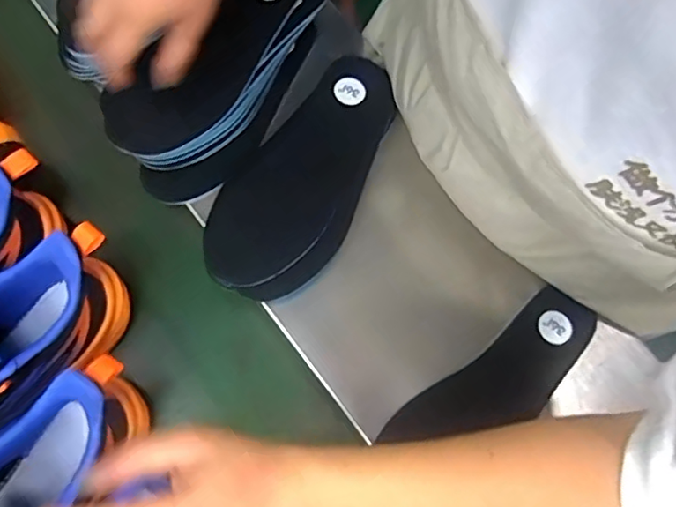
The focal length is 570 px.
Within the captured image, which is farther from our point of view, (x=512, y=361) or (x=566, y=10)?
(x=512, y=361)

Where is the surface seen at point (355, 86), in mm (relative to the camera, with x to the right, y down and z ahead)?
(14, -147, 513)

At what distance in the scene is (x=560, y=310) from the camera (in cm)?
50.3

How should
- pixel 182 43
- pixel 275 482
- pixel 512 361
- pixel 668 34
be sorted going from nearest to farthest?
1. pixel 668 34
2. pixel 275 482
3. pixel 182 43
4. pixel 512 361

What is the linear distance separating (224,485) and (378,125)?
0.343 metres

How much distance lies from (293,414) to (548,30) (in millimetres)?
335

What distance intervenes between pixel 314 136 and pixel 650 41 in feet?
0.999

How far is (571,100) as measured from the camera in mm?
244

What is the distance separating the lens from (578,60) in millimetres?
234

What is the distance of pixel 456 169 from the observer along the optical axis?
439 millimetres

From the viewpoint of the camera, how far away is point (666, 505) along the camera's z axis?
248 millimetres

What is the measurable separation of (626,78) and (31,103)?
1.582 ft

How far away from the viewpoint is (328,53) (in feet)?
1.854

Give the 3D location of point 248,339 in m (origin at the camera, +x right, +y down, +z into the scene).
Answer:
(-0.076, 0.073, 0.477)

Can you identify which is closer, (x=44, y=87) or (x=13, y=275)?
(x=13, y=275)

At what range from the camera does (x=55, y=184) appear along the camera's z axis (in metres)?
0.488

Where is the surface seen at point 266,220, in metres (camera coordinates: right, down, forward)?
(-0.059, -0.026, 0.465)

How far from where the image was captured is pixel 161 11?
0.359m

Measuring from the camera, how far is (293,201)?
1.552 ft

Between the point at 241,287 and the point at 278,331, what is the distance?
0.187ft

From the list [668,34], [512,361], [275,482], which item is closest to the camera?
[668,34]

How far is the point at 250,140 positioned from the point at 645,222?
0.341m

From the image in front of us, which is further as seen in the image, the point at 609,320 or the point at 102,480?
the point at 609,320
